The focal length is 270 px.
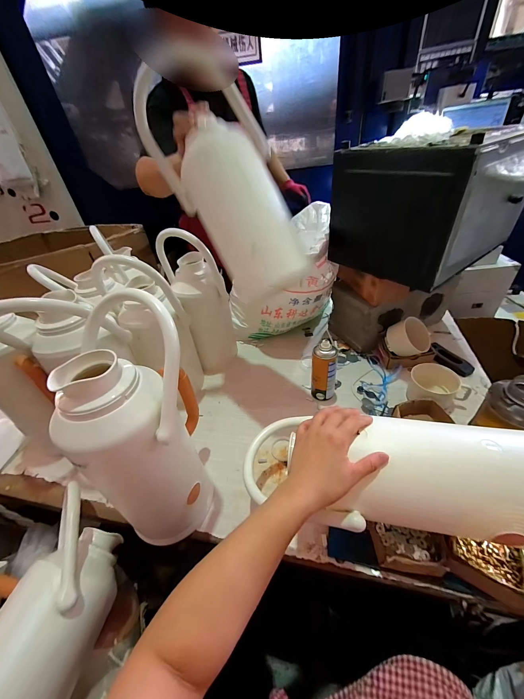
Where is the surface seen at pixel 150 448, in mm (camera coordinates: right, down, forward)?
(-159, 142, 379)

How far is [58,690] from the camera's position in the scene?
1.247 ft

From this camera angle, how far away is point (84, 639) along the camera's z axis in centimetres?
42.0

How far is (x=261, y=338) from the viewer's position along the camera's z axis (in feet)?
3.371

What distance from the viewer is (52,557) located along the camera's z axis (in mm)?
461

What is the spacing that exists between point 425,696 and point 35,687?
568mm

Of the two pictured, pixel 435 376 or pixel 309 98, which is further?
pixel 309 98

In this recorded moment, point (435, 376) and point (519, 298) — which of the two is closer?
point (435, 376)

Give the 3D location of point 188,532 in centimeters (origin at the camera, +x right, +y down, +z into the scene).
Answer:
(-14.5, 36.2, 52.6)

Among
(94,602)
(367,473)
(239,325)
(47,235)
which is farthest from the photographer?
(47,235)

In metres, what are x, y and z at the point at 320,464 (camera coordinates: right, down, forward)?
(0.078, 0.153, 0.355)

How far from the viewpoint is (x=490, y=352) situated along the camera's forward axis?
45.14 inches

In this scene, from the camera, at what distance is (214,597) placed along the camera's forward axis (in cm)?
28.7

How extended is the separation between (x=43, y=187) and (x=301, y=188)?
1.634 m

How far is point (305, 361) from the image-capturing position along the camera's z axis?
884 millimetres

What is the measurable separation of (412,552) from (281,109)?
79.34 inches

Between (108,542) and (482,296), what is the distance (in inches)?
63.80

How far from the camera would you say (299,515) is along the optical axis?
326 mm

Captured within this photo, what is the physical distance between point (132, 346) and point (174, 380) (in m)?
0.339

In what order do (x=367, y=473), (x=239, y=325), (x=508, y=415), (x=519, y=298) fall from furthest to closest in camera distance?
(x=519, y=298), (x=239, y=325), (x=508, y=415), (x=367, y=473)

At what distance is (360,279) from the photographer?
31.45 inches

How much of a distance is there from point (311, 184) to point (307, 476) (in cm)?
190.7

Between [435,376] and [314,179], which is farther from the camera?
[314,179]
